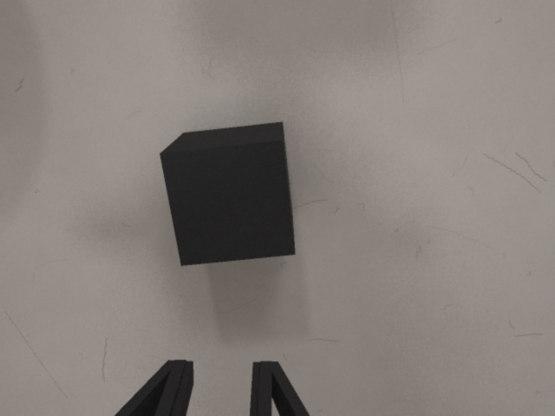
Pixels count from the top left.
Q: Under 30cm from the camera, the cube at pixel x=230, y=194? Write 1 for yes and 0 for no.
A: 1
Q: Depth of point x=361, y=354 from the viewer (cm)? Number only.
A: 24.6
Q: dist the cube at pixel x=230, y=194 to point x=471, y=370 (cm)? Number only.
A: 16.4
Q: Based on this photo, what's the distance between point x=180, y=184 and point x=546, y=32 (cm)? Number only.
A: 15.9
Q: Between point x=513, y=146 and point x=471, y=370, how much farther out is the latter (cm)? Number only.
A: 3.7
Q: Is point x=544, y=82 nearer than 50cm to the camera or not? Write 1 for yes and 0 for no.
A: 1
